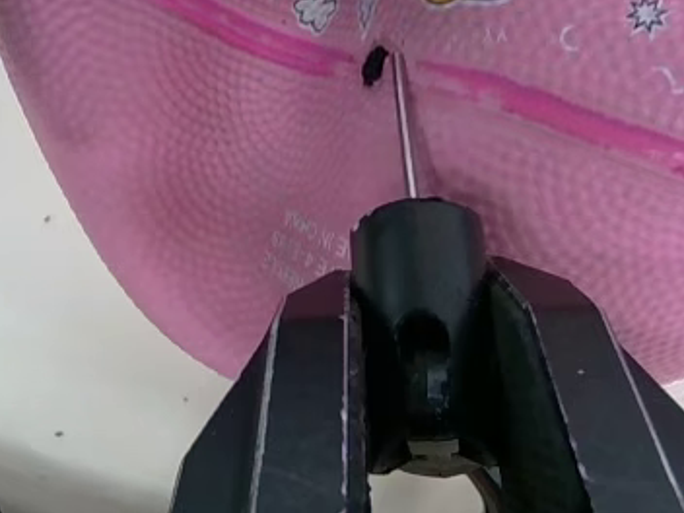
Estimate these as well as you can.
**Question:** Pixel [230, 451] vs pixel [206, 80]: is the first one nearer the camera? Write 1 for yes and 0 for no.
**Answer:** 1

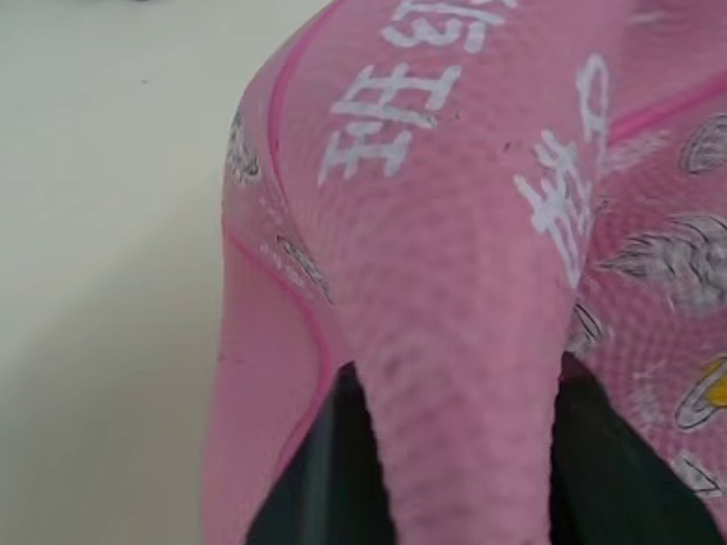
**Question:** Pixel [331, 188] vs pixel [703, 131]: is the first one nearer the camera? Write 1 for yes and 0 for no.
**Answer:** 1

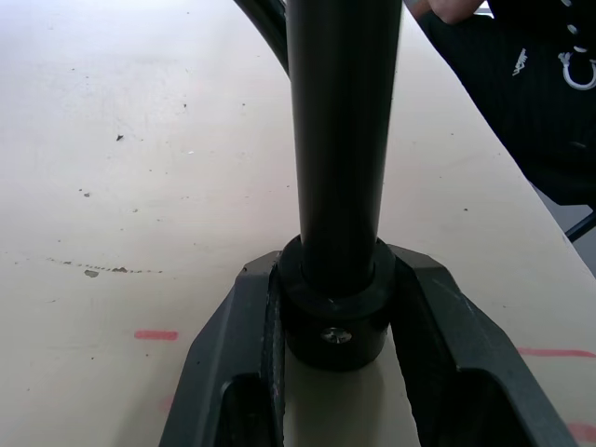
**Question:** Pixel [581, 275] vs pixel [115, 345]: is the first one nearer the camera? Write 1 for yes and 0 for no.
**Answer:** 0

